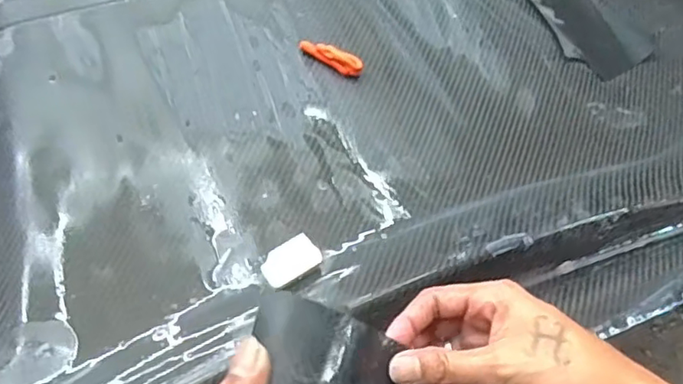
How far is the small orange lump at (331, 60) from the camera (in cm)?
57.8
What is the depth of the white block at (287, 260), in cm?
48.4
